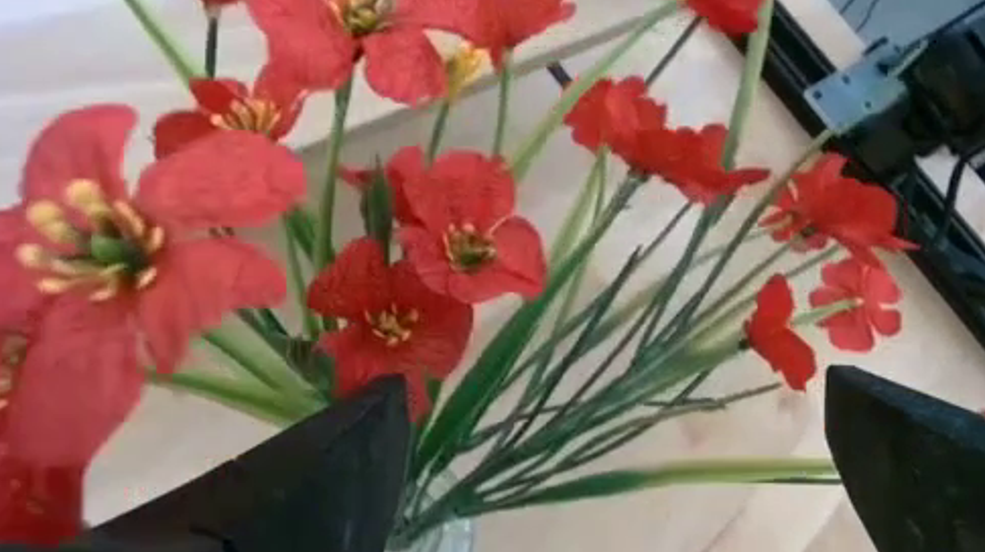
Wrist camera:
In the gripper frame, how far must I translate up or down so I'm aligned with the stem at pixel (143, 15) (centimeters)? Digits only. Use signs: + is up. 6.3
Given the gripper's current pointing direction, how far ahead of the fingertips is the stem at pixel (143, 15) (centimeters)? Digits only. 14.0
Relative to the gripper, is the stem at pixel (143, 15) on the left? Yes.
